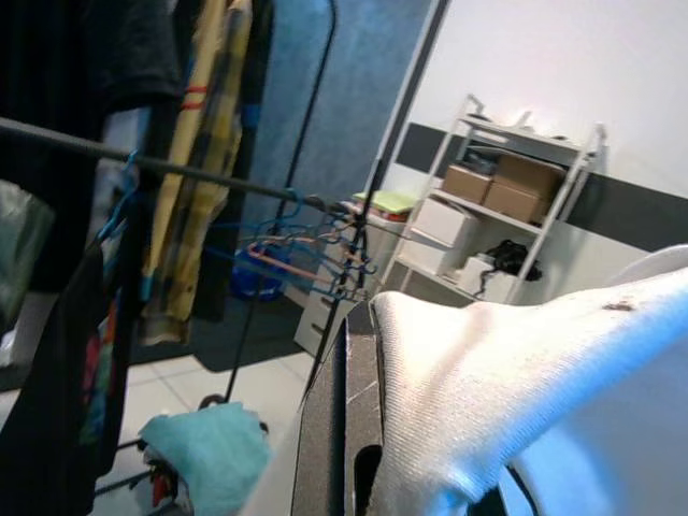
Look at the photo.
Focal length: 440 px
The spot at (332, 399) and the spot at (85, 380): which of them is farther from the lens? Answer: The spot at (85, 380)
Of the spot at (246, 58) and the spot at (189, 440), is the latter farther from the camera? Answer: Yep
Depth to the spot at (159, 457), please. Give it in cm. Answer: Roughly 98.1 cm
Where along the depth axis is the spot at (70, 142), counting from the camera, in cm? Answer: Roughly 53.3 cm
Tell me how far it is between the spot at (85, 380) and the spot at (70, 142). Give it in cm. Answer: Roughly 34.6 cm
